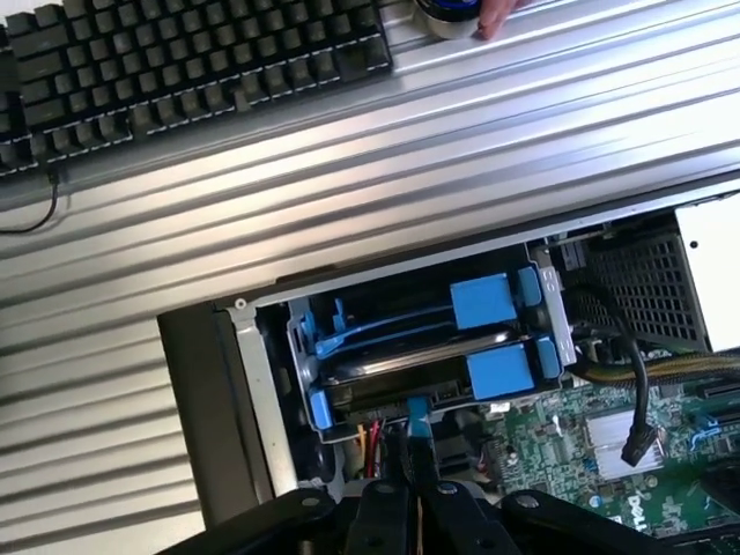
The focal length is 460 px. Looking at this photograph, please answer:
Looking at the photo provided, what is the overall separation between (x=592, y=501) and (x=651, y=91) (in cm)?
31.8

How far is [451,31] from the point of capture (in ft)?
1.172

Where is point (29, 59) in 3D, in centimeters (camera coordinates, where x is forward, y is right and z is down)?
(35.6, -26.9, -17.7)

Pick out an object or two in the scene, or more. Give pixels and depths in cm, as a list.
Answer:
- keyboard (184, 68): 34.8 cm
- disk (399, 360): 21.5 cm

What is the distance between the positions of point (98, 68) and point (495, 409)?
38.8 cm

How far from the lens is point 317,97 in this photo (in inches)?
14.54

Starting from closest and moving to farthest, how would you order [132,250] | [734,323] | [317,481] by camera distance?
1. [734,323]
2. [317,481]
3. [132,250]

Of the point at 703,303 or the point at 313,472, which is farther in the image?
the point at 313,472

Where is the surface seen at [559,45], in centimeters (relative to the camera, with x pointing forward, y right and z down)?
(36.2, 15.3, -19.1)

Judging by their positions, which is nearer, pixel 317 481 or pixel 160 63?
pixel 317 481

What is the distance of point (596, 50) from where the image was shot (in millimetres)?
360

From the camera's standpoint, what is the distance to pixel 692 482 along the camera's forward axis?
12.89 inches

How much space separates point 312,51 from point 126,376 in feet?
0.998

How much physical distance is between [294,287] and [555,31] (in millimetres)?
320

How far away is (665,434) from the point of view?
12.95 inches

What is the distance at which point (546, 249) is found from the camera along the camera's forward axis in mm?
224

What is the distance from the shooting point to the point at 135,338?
0.381 metres

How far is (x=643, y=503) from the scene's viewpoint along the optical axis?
0.329 metres
